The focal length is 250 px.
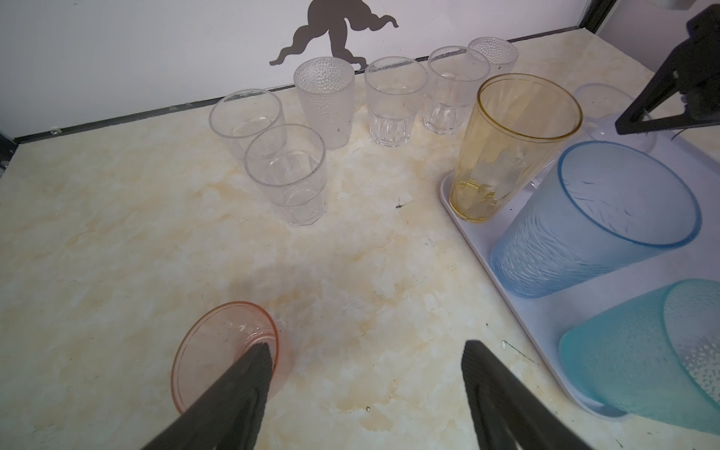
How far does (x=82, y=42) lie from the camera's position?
0.370 m

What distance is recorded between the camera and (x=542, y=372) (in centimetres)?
23.8

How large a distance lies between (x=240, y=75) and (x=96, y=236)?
32.5 cm

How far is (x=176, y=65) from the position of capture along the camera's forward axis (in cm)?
42.6

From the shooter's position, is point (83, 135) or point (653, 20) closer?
point (83, 135)

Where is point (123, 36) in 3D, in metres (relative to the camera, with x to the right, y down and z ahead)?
(-0.364, -0.249, 0.378)

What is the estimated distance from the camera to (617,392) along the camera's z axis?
0.185 m

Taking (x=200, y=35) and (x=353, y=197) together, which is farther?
(x=200, y=35)

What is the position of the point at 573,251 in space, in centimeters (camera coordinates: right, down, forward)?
(14.8, 2.5, 17.9)

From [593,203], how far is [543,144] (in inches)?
3.22

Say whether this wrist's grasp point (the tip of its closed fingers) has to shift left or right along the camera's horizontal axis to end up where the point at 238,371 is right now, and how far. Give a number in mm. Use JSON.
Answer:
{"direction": "left", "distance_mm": 37}

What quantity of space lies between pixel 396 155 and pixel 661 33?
621 millimetres

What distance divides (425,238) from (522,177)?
0.394ft

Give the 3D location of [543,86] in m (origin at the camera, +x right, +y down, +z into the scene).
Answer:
(0.164, -0.109, 0.230)

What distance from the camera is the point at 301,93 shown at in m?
0.305

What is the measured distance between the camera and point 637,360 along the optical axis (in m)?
0.161

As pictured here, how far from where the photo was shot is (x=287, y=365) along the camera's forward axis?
0.794 feet

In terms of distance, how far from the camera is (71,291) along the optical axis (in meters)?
0.281

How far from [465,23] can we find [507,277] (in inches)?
20.56

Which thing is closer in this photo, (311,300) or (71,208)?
(311,300)

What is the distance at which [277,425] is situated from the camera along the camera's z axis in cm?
22.0

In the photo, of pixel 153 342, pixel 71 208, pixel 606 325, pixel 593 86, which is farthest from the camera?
pixel 593 86

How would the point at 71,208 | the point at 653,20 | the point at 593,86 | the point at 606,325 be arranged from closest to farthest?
the point at 606,325
the point at 71,208
the point at 593,86
the point at 653,20

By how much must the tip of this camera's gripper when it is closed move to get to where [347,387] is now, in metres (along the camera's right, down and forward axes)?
(-0.015, 0.099, 0.139)

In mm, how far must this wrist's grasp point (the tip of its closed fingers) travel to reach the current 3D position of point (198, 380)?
169

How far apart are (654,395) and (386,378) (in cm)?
18.4

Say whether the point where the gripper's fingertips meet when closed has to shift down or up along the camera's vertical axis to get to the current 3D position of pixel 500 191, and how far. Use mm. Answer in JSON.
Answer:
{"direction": "up", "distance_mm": 72}
